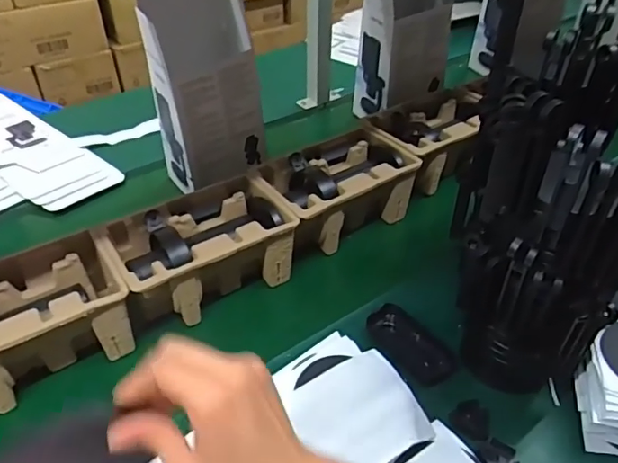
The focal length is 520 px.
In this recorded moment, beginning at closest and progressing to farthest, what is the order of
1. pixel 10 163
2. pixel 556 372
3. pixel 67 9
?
pixel 556 372 < pixel 10 163 < pixel 67 9

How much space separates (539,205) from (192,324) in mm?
430

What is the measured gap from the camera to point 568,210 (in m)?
0.410

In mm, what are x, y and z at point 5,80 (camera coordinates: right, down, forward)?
(-983, -490, 1649)

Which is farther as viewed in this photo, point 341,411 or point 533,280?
point 341,411

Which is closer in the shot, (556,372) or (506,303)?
(506,303)

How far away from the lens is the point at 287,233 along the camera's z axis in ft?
2.161

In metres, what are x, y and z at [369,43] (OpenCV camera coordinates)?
(0.117, -0.364, 1.004)

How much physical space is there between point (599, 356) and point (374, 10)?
706 millimetres

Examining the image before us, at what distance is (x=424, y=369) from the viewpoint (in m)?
0.597

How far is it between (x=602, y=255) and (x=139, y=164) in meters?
0.779

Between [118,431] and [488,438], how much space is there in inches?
15.41

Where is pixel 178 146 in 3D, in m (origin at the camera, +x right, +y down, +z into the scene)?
(-0.209, -0.137, 0.823)

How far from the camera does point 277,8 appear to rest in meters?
2.384

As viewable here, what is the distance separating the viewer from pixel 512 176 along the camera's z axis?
1.436ft

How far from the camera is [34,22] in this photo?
5.281 ft

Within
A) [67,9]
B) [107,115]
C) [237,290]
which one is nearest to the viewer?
[237,290]

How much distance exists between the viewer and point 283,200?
698mm

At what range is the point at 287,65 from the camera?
1387mm

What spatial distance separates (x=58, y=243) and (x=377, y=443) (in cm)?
44.7

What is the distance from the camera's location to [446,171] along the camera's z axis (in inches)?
34.16

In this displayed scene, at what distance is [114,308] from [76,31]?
1.448 metres

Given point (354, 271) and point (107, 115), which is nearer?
point (354, 271)
